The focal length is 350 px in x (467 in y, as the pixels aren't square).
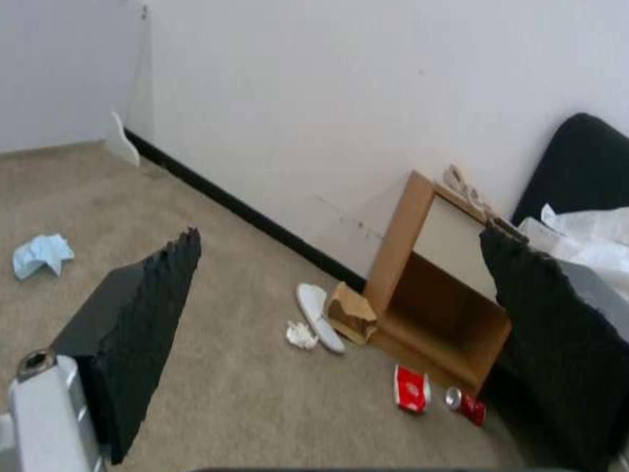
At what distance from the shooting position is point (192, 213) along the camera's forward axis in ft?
4.00

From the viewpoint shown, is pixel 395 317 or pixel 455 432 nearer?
pixel 455 432

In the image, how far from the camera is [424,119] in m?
1.29

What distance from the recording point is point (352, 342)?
107.9cm

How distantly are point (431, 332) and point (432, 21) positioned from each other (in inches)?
33.26

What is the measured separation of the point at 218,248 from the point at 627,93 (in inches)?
58.28

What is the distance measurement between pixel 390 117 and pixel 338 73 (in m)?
0.23

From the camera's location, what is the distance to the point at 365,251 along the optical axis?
141.2 centimetres

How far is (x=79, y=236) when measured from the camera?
0.82m

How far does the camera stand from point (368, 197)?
1.37 metres

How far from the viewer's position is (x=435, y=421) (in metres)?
0.98

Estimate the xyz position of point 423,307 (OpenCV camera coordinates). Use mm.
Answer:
(447, 220, 1402)

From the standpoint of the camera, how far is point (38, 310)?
24.09 inches

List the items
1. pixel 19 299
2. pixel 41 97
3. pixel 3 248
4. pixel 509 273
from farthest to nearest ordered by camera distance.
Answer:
pixel 41 97, pixel 3 248, pixel 19 299, pixel 509 273

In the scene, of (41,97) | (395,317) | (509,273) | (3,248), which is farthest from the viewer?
(395,317)

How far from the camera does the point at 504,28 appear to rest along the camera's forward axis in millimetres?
1208

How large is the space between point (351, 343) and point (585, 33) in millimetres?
1136

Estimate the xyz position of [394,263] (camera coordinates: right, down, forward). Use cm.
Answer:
(26.9, 6.8, 115.4)

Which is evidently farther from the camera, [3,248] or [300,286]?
[300,286]

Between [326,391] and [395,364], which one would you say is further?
[395,364]

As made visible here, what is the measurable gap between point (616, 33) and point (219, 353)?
149.7 cm

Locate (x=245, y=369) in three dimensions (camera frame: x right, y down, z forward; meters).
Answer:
(-0.152, 0.223, 0.765)

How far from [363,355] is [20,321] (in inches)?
32.42
